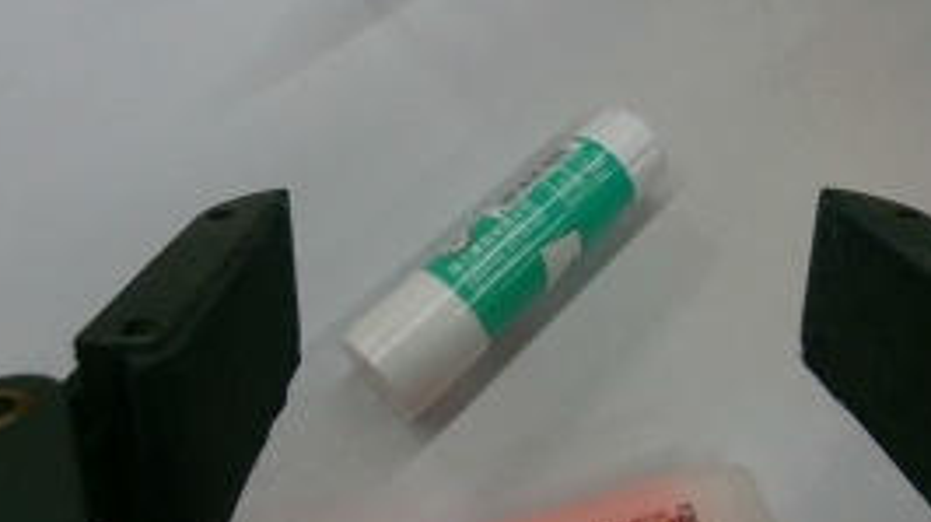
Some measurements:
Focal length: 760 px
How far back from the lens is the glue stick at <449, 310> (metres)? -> 0.175 metres
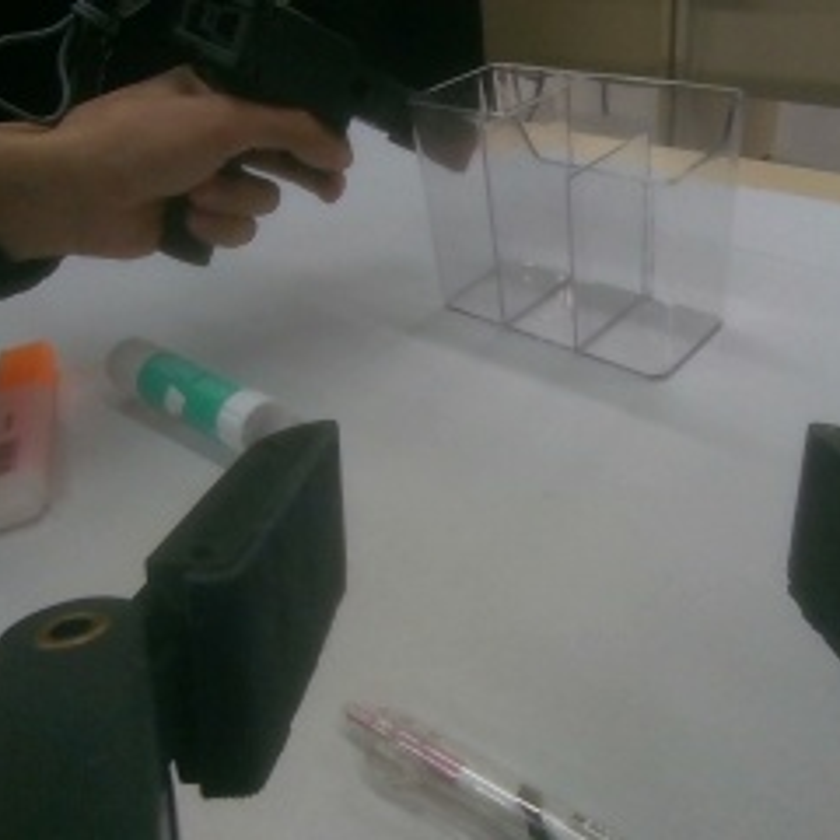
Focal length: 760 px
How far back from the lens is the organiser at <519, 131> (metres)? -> 0.289 metres
